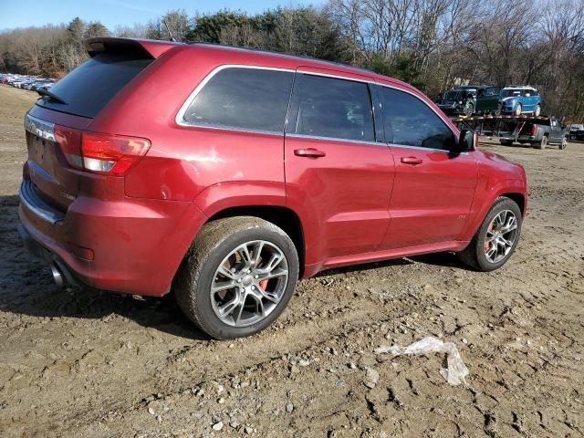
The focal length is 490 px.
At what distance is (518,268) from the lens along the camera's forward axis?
206 inches

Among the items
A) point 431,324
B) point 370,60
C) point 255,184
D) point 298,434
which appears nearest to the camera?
point 298,434

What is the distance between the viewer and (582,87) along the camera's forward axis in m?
43.9

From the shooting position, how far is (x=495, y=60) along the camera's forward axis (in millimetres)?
51844

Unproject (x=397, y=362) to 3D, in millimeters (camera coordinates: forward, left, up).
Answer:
(3162, -682, -929)

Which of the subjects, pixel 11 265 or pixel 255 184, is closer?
pixel 255 184

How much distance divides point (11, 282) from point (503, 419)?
3607 millimetres

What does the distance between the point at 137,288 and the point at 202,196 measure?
2.19 ft

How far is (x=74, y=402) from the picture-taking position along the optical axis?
2531 mm

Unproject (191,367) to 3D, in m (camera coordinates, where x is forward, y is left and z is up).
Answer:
(2.92, 0.60, -0.88)

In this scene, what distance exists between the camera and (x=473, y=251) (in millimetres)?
4906

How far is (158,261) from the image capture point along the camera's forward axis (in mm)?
2863

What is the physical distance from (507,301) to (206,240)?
2.84m

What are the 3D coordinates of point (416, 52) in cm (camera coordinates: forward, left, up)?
(4944, -1259, 1684)

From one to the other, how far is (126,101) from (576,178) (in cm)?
1391

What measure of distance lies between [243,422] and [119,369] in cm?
85

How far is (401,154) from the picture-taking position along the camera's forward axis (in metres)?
3.89

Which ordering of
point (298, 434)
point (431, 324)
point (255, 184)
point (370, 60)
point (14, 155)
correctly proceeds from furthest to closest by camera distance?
point (370, 60)
point (14, 155)
point (431, 324)
point (255, 184)
point (298, 434)

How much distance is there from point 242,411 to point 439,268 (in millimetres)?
3056

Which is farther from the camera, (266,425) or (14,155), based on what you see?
(14,155)

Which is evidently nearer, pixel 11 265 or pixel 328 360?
pixel 328 360

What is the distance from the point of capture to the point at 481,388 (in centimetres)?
296

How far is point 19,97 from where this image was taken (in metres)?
40.0
